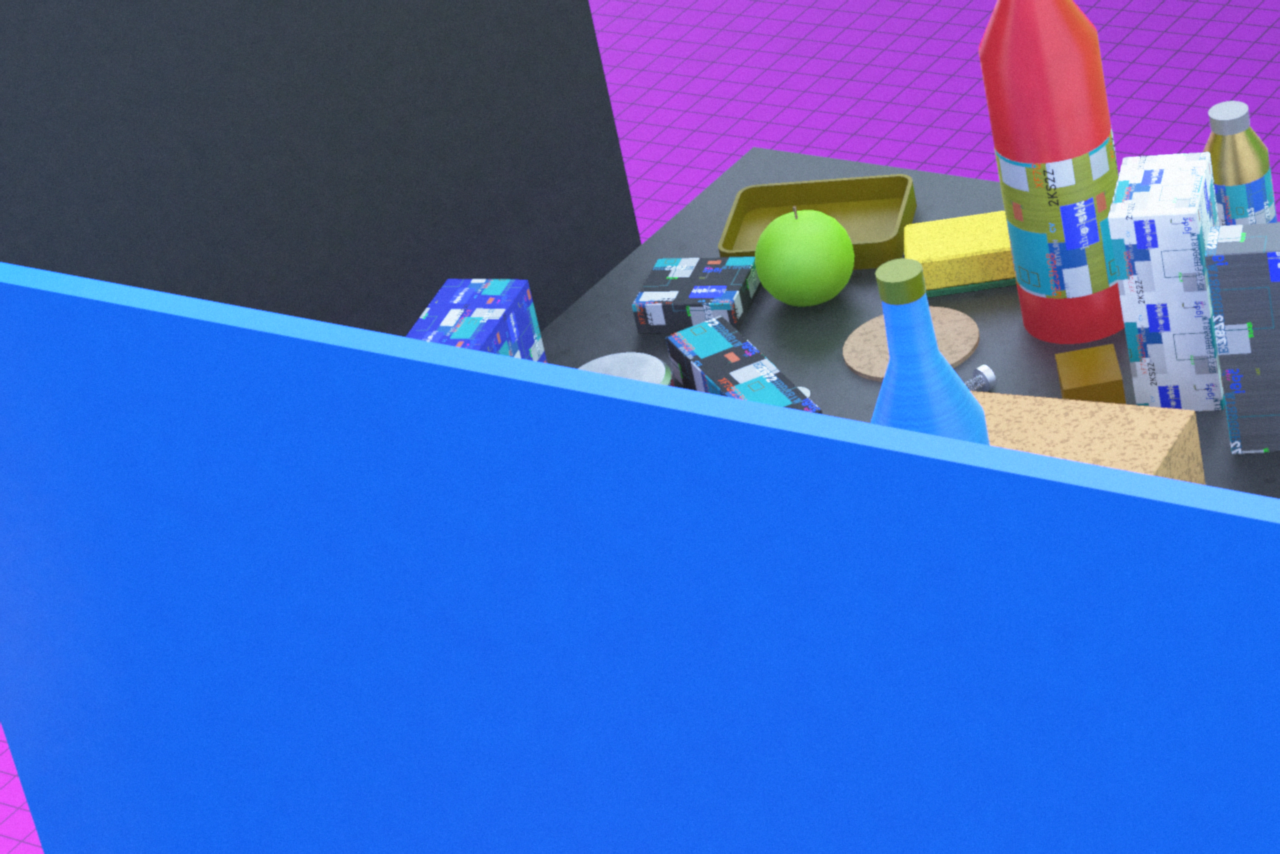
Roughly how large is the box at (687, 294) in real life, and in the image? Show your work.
True size ≈ 9.4 cm
Opposite edges: (637, 296), (757, 293)
Apparent size = √((757 − 637)² + (296 − 293)²) = 120 px
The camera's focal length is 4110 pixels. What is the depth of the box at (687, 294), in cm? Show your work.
Distance from the camera = focal length × true size / apparent size = 4110 × 9.4 / 120 = 321.9 cm
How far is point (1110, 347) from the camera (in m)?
2.95
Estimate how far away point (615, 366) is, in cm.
312.3
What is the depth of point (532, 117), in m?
3.47
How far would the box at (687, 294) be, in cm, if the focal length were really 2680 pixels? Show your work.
Distance from the camera = focal length × true size / apparent size = 2680 × 9.4 / 120 = 209.9 cm
